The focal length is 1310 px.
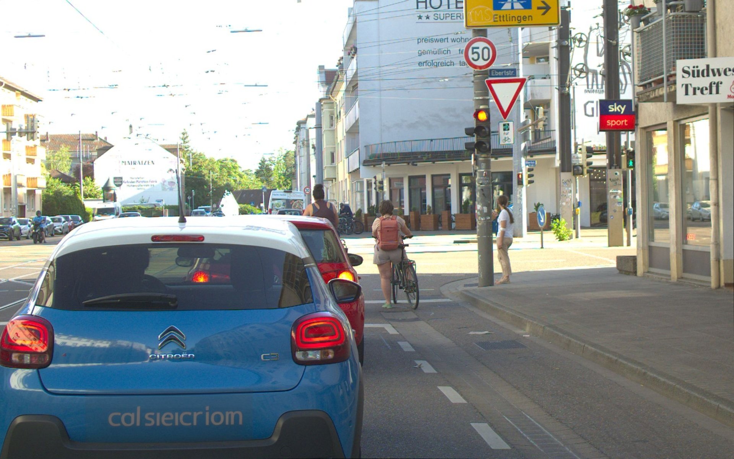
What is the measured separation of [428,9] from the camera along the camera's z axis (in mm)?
73890

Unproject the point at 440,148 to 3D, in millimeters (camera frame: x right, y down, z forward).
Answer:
(4275, -4309, 74130)

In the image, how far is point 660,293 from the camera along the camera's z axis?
756 inches

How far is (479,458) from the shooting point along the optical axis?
8199mm

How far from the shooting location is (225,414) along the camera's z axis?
18.1ft

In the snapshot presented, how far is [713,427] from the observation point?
905 centimetres

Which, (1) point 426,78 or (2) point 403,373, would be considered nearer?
(2) point 403,373

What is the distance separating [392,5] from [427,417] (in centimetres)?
6552

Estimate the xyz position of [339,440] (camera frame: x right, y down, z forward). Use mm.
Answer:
(-110, 933, 5709)

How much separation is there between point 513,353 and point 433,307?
21.6ft

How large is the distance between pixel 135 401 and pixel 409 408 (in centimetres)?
477

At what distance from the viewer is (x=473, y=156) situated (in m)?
66.1

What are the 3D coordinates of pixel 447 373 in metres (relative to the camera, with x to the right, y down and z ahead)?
(0.78, 1.39, 12.31)

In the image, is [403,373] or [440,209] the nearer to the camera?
[403,373]

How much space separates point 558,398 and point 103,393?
574cm

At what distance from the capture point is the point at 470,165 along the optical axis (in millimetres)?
70438

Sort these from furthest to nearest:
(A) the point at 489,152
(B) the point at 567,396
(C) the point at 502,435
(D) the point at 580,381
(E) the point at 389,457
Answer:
1. (A) the point at 489,152
2. (D) the point at 580,381
3. (B) the point at 567,396
4. (C) the point at 502,435
5. (E) the point at 389,457

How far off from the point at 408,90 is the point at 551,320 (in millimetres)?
58621

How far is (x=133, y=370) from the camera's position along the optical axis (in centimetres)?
559

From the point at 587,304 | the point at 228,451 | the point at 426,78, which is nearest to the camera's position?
the point at 228,451

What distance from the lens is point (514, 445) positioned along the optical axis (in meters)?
8.59

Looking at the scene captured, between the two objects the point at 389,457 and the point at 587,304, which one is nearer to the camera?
the point at 389,457

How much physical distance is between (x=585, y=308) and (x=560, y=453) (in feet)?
29.8
